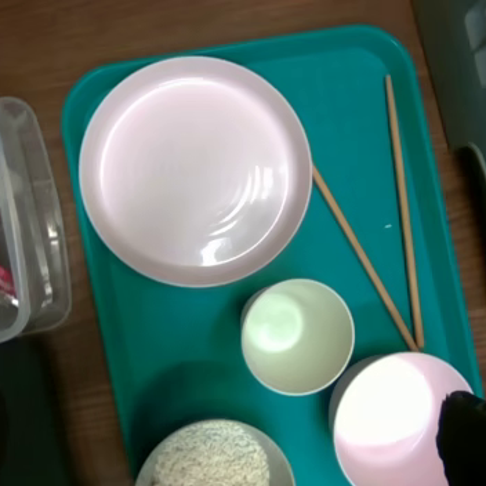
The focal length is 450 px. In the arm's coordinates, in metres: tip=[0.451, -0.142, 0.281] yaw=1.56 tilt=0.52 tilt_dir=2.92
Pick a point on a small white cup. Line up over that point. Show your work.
Small white cup: at (297, 323)
Spot straight below the gripper: (184, 307)
Offset right in the picture ≈ 0.093 m
Offset up in the picture ≈ -0.013 m
Picture right, in the arm's axes = (cos(yaw), sin(yaw)) = (cos(1.56), sin(1.56)) = (0.011, 1.000)
Picture up, in the arm's axes = (-sin(yaw), cos(yaw)) = (-1.000, 0.011)
Move = offset right × picture right + offset up × picture up = 0.093 × (0.011, 1.000) + (-0.013) × (-1.000, 0.011) = (0.014, 0.093) m
Goal = tip + move = (0.451, -0.142) + (0.014, 0.093) = (0.465, -0.049) m
Distance to move = √(0.014² + 0.093²) = 0.094 m
Lined up already (within 0.02 m)? 0.094 ≥ 0.02, so no
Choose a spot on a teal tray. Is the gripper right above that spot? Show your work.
Teal tray: at (184, 381)
Spot straight below the gripper: (184, 307)
Offset right in the picture ≈ 0.001 m
Offset up in the picture ≈ -0.061 m
Picture right, in the arm's axes = (cos(yaw), sin(yaw)) = (cos(1.56), sin(1.56)) = (0.011, 1.000)
Picture up, in the arm's axes = (-sin(yaw), cos(yaw)) = (-1.000, 0.011)
Move = offset right × picture right + offset up × picture up = 0.001 × (0.011, 1.000) + (-0.061) × (-1.000, 0.011) = (0.061, 0.000) m
Goal = tip + move = (0.451, -0.142) + (0.061, 0.000) = (0.512, -0.142) m
Distance to move = √(0.061² + 0.000²) = 0.061 m
Lined up (within 0.02 m)? 0.061 ≥ 0.02, so no
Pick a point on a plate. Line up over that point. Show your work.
Plate: at (195, 170)
Spot straight below the gripper: (184, 307)
Offset right in the picture ≈ 0.007 m
Offset up in the picture ≈ 0.113 m
Picture right, in the arm's axes = (cos(yaw), sin(yaw)) = (cos(1.56), sin(1.56)) = (0.011, 1.000)
Picture up, in the arm's axes = (-sin(yaw), cos(yaw)) = (-1.000, 0.011)
Move = offset right × picture right + offset up × picture up = 0.007 × (0.011, 1.000) + 0.113 × (-1.000, 0.011) = (-0.113, 0.008) m
Goal = tip + move = (0.451, -0.142) + (-0.113, 0.008) = (0.338, -0.134) m
Distance to move = √((-0.113)² + 0.008²) = 0.113 m
Lined up already (within 0.02 m)? 0.113 ≥ 0.02, so no
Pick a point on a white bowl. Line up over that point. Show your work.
White bowl: at (395, 387)
Spot straight below the gripper: (184, 307)
Offset right in the picture ≈ 0.180 m
Offset up in the picture ≈ -0.067 m
Picture right, in the arm's axes = (cos(yaw), sin(yaw)) = (cos(1.56), sin(1.56)) = (0.011, 1.000)
Picture up, in the arm's axes = (-sin(yaw), cos(yaw)) = (-1.000, 0.011)
Move = offset right × picture right + offset up × picture up = 0.180 × (0.011, 1.000) + (-0.067) × (-1.000, 0.011) = (0.069, 0.179) m
Goal = tip + move = (0.451, -0.142) + (0.069, 0.179) = (0.520, 0.037) m
Distance to move = √(0.069² + 0.179²) = 0.192 m
Lined up already (within 0.02 m)? 0.192 ≥ 0.02, so no
